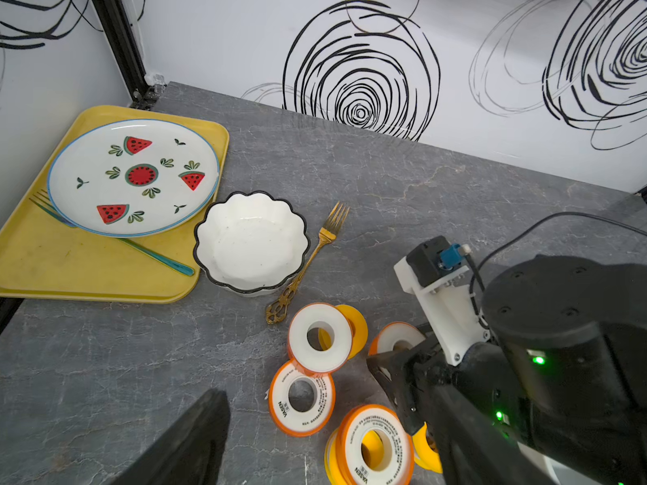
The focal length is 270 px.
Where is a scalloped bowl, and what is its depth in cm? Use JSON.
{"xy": [252, 246], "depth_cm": 37.3}
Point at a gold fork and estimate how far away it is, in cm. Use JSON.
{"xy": [276, 310], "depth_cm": 34.4}
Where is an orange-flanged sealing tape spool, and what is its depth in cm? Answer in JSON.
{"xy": [297, 423], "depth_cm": 27.2}
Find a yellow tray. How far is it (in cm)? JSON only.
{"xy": [44, 260], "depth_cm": 31.7}
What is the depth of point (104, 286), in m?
0.318
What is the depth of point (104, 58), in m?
0.459
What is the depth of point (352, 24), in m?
0.464
